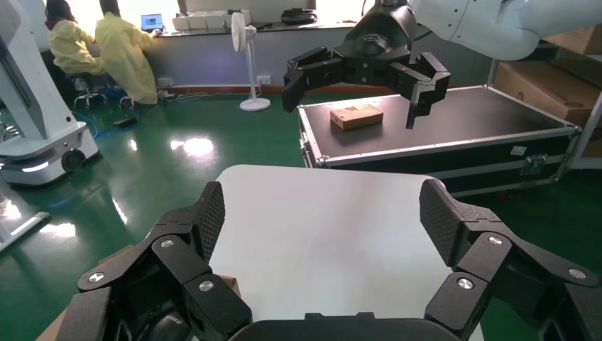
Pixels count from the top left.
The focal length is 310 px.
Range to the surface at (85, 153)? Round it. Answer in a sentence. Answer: The camera sees the surface at (85, 153) at a depth of 2.3 meters.
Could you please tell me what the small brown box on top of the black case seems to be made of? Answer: It seems to be made of cardboard.
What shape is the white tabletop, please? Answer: Rectangular with rounded corners
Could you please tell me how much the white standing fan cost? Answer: I can't tell from the photo.
